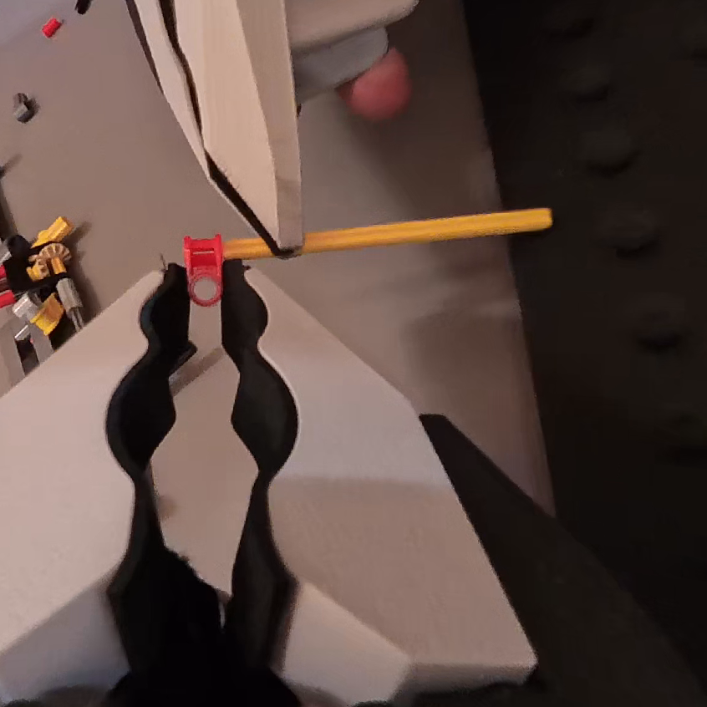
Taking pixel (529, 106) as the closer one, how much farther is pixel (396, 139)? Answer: approx. 34 millimetres
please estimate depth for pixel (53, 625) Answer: approx. 62 millimetres
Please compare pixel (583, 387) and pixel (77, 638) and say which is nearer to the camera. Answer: pixel (77, 638)
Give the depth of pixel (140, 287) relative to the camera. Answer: approx. 117 millimetres
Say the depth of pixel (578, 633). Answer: approx. 74 millimetres
